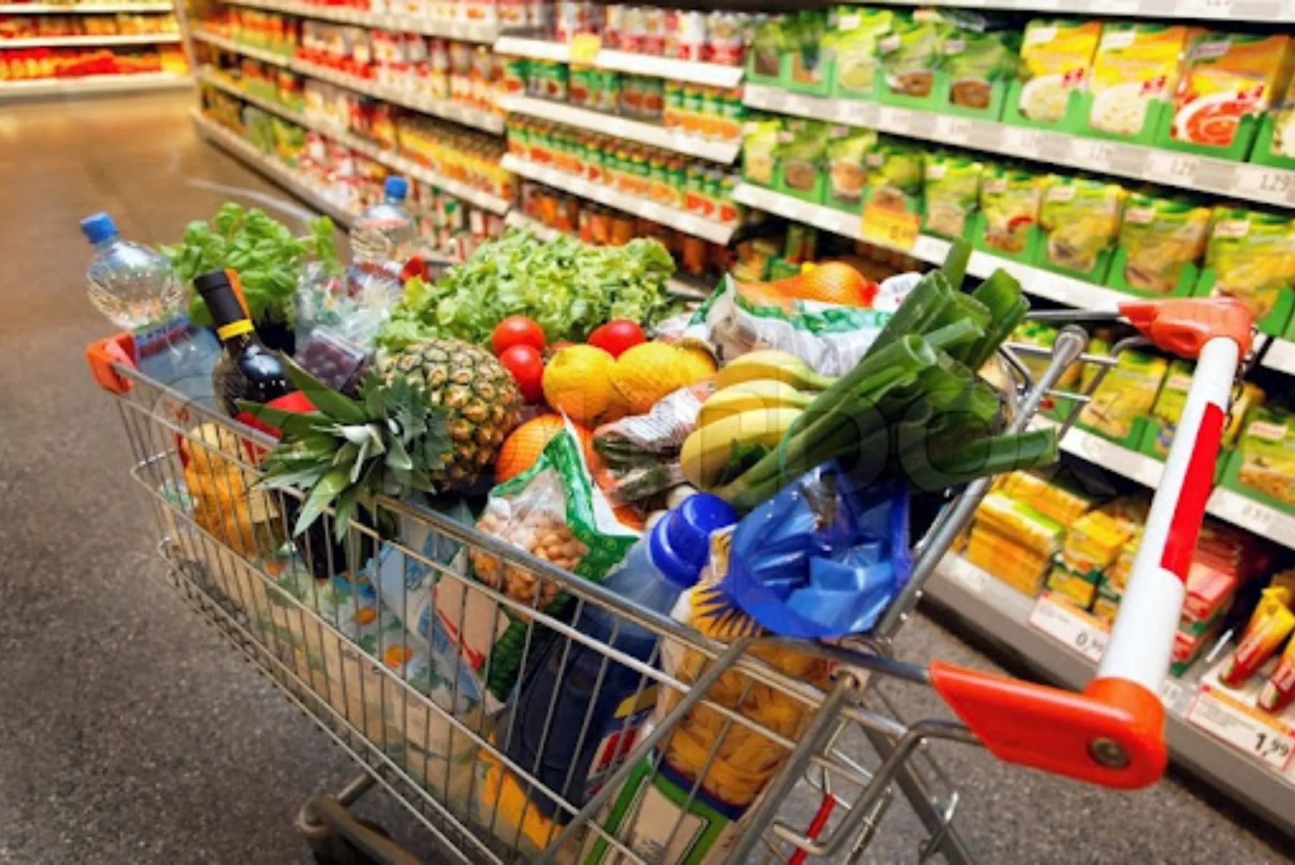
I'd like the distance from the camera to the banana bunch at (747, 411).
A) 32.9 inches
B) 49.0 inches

A

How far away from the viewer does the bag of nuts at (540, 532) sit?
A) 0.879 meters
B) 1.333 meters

A

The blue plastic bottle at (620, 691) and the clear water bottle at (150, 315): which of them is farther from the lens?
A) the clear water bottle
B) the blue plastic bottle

A

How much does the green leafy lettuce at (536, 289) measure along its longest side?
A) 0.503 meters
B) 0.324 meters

B

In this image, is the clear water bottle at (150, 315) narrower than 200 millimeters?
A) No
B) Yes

B

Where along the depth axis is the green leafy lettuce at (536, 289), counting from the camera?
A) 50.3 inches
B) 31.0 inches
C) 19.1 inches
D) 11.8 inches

A

